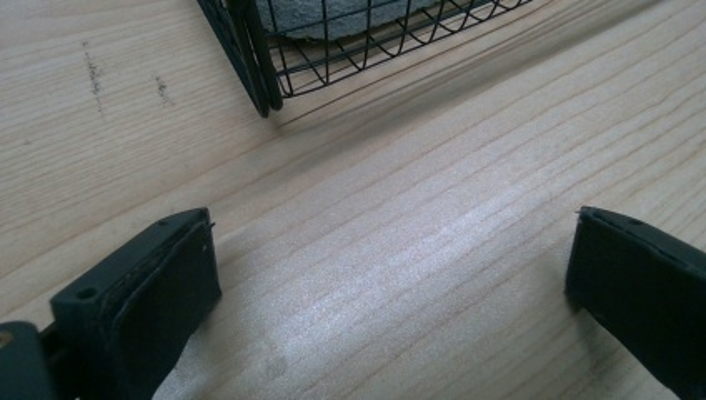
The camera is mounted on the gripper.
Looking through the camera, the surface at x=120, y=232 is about 105 millimetres away.
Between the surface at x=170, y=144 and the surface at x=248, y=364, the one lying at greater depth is the surface at x=170, y=144.
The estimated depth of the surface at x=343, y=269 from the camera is 100 millimetres.
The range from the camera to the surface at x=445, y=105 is 126 millimetres.
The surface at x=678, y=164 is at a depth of 114 millimetres.
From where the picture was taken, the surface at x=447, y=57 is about 137 millimetres away.
